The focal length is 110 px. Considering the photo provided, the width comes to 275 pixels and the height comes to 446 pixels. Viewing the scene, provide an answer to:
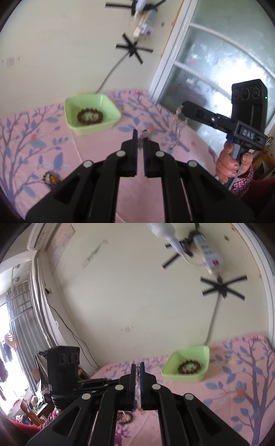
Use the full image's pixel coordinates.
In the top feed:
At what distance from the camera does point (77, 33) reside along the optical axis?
0.236m

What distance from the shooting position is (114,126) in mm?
364

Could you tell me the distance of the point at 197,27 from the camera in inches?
15.83

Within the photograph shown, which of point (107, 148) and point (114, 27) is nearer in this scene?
point (107, 148)

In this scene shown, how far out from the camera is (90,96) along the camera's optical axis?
0.388 meters

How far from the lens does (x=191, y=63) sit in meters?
0.511

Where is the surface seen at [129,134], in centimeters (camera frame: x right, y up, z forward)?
(-3.3, -8.9, 35.0)

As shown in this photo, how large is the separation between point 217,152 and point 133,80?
2.260ft

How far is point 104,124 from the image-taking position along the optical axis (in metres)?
0.291

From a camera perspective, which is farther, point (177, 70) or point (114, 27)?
point (177, 70)

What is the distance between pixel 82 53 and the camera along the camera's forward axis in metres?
0.297

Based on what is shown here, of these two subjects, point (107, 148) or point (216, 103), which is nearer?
point (107, 148)

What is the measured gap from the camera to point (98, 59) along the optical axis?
1.181 feet

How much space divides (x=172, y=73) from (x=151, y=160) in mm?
625

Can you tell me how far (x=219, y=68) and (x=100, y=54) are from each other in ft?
1.888

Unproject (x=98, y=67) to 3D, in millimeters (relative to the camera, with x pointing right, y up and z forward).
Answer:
(-162, 167, 379)

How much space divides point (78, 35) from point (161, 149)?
0.477 metres
